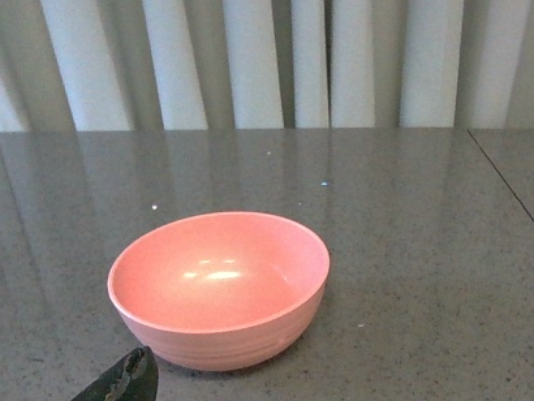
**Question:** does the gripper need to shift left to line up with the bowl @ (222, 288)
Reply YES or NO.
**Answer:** YES

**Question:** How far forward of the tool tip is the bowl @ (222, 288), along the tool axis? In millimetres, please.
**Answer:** 248 millimetres

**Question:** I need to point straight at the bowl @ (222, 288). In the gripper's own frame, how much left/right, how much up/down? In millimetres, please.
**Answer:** left 74 millimetres, down 159 millimetres

